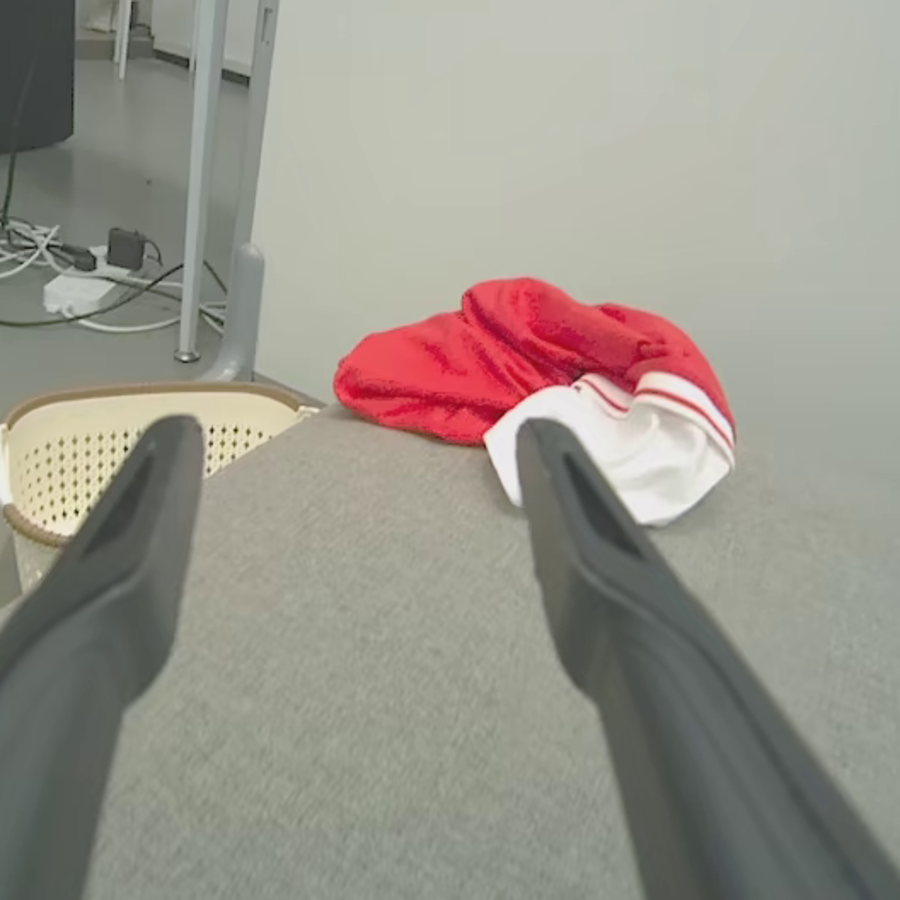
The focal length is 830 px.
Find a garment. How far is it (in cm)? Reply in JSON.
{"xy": [532, 355], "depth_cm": 47.0}
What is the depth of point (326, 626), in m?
0.31
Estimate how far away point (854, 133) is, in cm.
66.5
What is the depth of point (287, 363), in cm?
105.8
